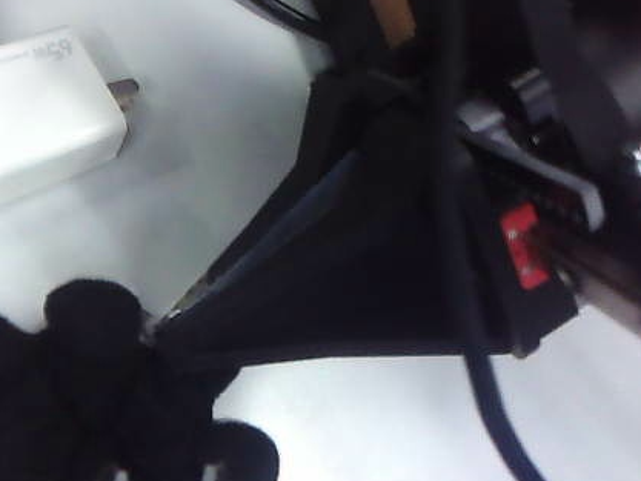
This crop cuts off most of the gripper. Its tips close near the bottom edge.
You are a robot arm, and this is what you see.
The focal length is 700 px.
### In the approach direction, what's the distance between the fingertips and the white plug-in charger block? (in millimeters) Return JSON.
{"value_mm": 138}

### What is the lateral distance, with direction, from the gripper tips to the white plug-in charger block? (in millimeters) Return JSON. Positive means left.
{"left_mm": 58}

